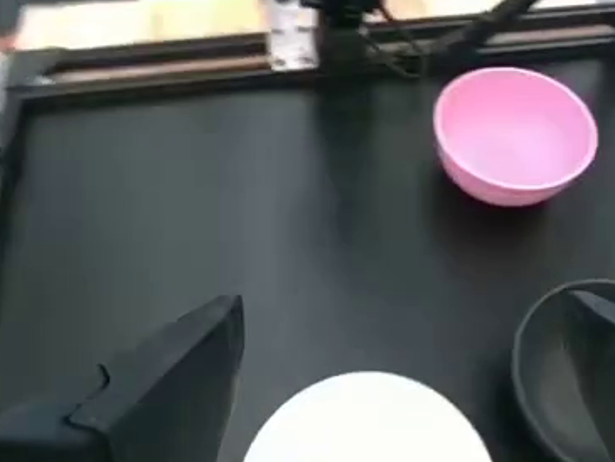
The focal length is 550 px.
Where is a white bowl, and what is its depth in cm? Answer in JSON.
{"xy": [361, 449], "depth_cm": 32.4}
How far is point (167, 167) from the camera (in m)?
0.57
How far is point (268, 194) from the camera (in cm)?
55.5
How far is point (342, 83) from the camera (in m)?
0.64
